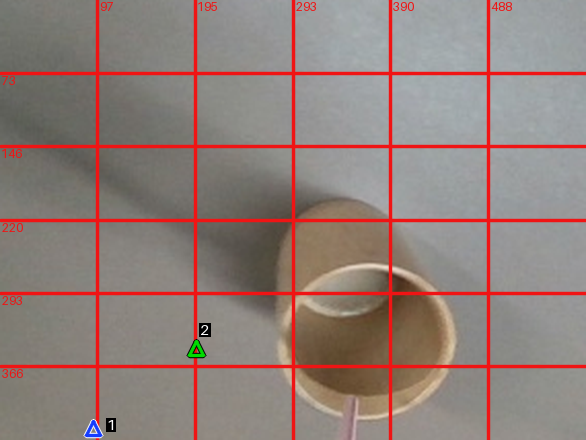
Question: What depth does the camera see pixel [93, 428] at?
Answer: 0.509 metres

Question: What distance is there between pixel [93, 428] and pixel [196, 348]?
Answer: 0.084 metres

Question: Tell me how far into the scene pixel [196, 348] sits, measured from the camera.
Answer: 0.496 metres

